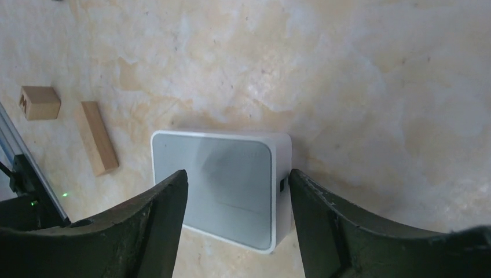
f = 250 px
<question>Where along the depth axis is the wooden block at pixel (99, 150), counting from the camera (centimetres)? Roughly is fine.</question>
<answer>25 cm.</answer>
